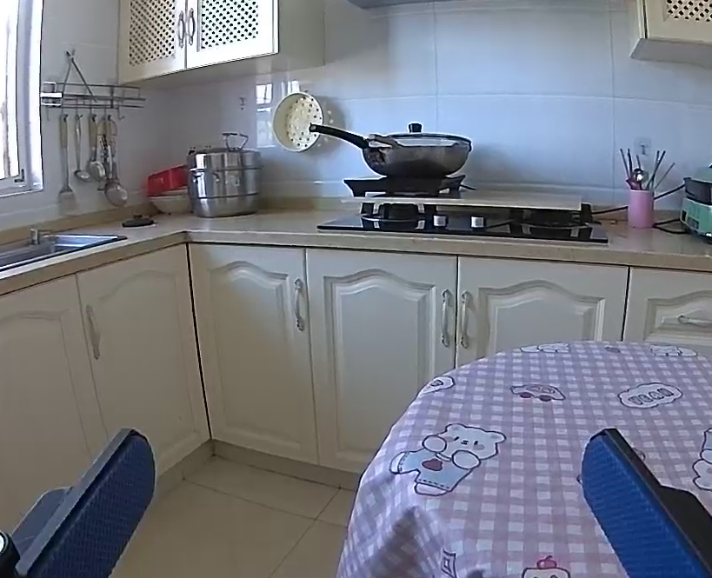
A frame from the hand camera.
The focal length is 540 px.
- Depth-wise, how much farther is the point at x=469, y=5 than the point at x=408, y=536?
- 3.7 ft
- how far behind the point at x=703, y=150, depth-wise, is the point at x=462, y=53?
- 0.8 ft
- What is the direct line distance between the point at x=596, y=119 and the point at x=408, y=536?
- 4.9 ft
